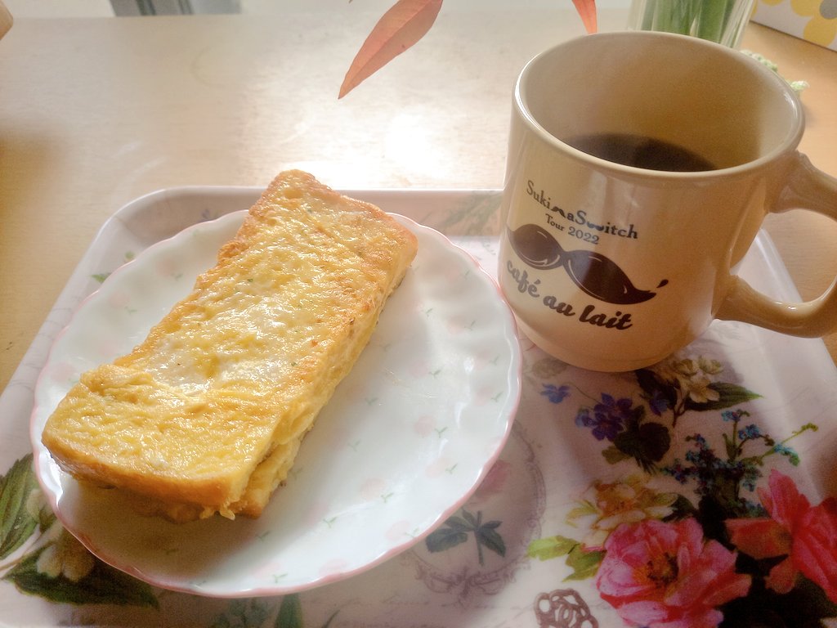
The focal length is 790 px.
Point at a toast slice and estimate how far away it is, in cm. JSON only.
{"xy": [238, 359], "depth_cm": 25.2}
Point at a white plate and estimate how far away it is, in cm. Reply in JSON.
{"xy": [349, 450], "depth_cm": 25.0}
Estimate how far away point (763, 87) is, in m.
0.240
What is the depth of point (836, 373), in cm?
26.2
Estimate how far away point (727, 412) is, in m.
0.260
